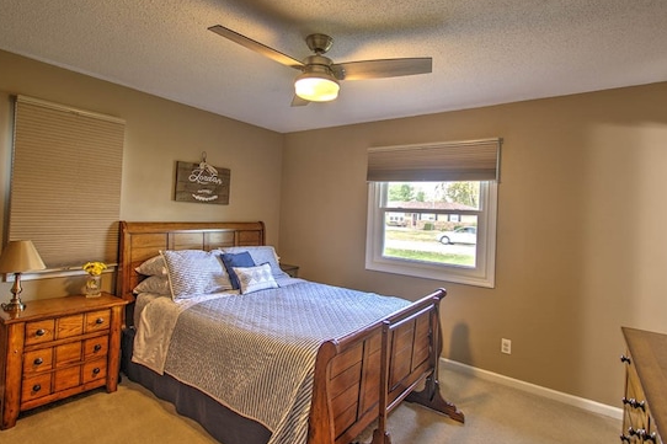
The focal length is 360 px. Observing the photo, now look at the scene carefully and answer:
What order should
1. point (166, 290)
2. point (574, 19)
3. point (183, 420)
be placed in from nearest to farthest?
point (574, 19), point (183, 420), point (166, 290)

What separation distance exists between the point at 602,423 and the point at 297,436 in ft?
7.35

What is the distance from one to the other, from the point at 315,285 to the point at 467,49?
7.42 ft

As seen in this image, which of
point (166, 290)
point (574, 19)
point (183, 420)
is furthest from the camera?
point (166, 290)

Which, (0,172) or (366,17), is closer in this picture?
(366,17)

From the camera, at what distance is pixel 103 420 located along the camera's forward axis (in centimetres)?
235

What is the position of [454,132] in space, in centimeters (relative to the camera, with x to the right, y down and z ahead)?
(114, -85, 330)

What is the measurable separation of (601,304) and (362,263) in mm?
2085

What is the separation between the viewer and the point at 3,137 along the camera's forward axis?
243 centimetres

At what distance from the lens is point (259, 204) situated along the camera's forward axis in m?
4.32

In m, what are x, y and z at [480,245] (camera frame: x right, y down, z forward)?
(1.32, 0.20, 3.19)

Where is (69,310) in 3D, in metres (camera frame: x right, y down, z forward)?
(-1.77, 0.59, 2.43)

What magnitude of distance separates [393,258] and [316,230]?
3.31 feet

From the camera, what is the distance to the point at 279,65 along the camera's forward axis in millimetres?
2452

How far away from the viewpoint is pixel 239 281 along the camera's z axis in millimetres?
3048

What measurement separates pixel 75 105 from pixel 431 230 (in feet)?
10.6

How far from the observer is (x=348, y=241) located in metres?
3.99

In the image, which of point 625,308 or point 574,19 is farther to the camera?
point 625,308

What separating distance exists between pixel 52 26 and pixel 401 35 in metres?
2.02

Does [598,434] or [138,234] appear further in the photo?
[138,234]

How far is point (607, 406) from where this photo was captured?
104 inches

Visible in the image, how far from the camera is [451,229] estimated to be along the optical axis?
3.40 metres

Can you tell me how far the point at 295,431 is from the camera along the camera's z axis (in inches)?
68.9
